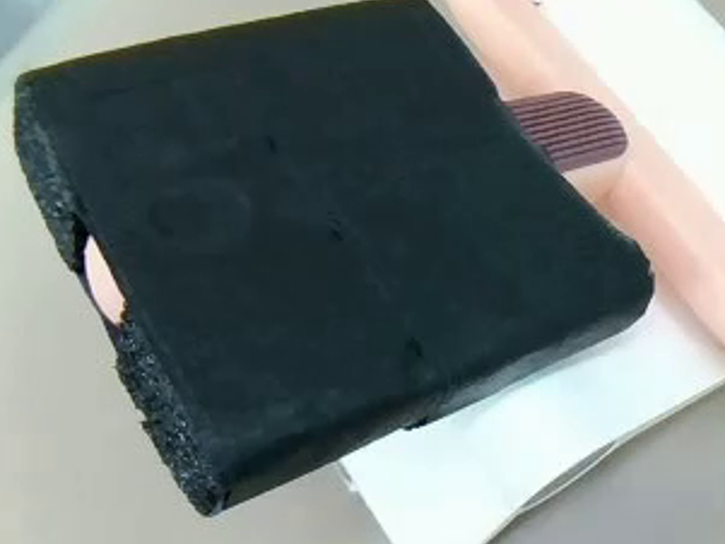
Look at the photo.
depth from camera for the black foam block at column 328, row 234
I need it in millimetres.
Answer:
136 millimetres
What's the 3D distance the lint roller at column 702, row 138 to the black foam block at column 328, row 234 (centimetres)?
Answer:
9.7 centimetres
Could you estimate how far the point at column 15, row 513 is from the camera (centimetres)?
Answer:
29.8 centimetres
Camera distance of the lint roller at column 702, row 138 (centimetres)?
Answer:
18.4 centimetres
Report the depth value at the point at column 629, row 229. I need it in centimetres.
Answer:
18.3 centimetres
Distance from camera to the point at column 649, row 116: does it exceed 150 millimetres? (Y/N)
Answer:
Y
